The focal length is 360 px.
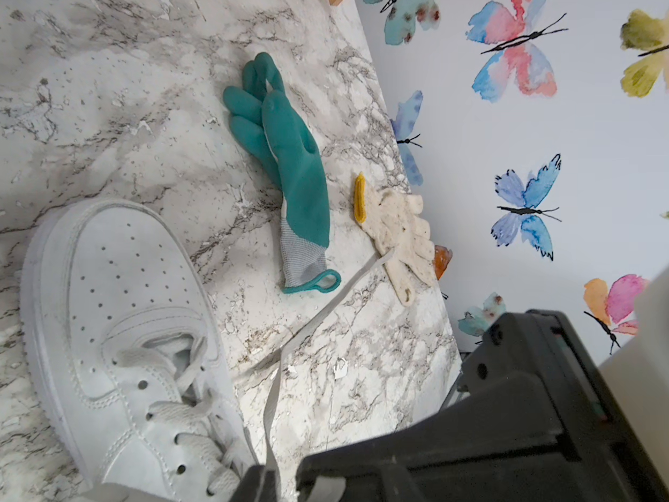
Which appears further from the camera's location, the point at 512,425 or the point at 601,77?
the point at 601,77

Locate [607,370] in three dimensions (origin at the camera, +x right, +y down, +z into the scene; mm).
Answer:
(90, 37, 119)

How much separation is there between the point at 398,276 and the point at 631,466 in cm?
38.9

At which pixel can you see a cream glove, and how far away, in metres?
(402,235), 0.517 metres

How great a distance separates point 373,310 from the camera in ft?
1.440

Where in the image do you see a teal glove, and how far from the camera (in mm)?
[292,172], 321 mm

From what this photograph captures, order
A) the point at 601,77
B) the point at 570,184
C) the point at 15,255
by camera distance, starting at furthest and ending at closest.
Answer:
1. the point at 570,184
2. the point at 601,77
3. the point at 15,255

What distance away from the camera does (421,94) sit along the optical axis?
614 millimetres

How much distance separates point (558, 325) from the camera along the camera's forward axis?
0.443 ft

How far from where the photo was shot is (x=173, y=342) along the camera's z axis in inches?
6.88

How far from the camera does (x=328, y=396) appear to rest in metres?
0.348

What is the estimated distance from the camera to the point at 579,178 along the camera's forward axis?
0.521 metres

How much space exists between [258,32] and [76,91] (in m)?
0.206

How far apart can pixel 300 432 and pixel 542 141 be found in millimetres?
497

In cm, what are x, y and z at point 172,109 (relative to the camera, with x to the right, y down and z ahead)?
(-12.5, -10.1, 28.3)

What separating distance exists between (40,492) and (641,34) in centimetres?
69.1

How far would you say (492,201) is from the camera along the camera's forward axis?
0.592 meters

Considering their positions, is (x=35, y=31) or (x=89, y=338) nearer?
(x=89, y=338)

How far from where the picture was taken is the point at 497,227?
595mm
